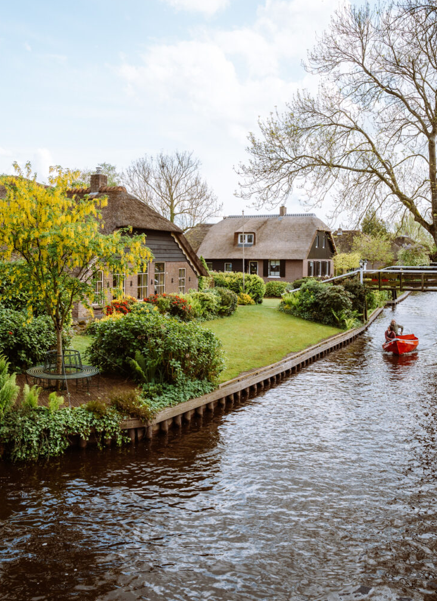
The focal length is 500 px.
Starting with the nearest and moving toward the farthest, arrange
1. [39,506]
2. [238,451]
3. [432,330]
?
[39,506], [238,451], [432,330]

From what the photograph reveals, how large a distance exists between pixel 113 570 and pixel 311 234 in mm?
40281

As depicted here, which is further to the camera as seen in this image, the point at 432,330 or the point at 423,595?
the point at 432,330

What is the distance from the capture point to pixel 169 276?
26.6 m

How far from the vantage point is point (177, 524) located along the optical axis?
25.7 ft

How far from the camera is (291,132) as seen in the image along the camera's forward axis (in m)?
22.0

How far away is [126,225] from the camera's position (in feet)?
73.6

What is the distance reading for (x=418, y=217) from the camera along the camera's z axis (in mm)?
23730

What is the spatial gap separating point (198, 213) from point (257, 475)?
124 ft

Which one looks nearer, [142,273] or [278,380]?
[278,380]

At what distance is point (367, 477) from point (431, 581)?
301cm

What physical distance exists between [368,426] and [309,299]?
16.1m

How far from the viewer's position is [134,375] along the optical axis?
13266 millimetres

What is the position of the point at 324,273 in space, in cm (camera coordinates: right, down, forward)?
(1023, -257, 4827)

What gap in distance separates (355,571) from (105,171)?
49011 millimetres

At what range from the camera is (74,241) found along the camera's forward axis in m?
10.7

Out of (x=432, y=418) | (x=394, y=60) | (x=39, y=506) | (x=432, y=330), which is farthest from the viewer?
(x=432, y=330)

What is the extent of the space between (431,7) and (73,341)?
14.0 m

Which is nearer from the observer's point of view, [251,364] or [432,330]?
[251,364]

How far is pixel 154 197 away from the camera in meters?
45.1

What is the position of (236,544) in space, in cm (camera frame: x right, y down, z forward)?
(27, 357, 731)

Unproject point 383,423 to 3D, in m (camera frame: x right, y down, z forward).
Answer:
(4.19, 3.12, 12.67)

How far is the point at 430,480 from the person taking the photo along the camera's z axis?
941cm
